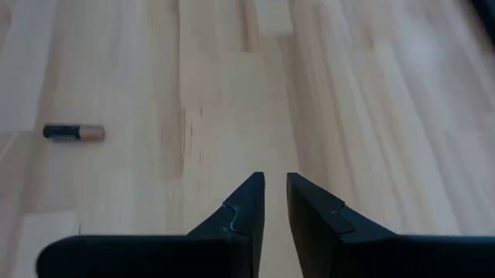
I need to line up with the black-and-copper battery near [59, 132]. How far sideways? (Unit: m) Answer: left 0.184 meters
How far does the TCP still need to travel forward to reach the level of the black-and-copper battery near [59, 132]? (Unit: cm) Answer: 11.9 centimeters
